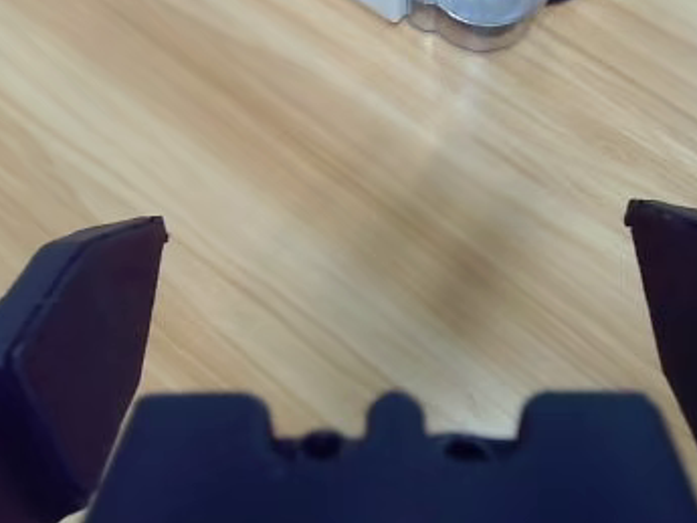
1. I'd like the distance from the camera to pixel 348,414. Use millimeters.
Around 313 mm
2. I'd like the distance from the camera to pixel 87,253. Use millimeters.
Around 98 mm
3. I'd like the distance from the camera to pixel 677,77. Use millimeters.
Around 337 mm
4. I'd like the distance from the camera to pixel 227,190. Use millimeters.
Around 349 mm
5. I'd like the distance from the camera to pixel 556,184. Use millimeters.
Around 330 mm
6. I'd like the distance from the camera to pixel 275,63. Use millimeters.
Around 365 mm
